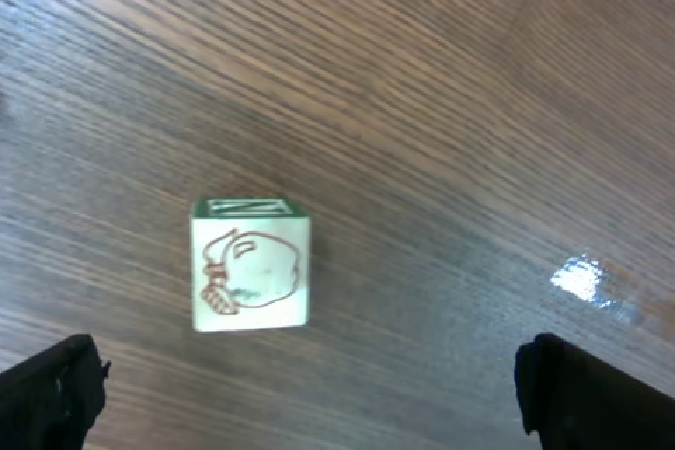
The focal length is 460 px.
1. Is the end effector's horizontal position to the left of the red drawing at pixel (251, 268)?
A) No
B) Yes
A
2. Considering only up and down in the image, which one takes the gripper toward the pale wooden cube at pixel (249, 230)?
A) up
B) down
A
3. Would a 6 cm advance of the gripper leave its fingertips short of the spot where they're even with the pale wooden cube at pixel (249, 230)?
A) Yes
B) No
B
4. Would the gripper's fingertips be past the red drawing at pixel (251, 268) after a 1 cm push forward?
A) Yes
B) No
B
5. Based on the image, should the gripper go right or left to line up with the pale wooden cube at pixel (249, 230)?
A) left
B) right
A
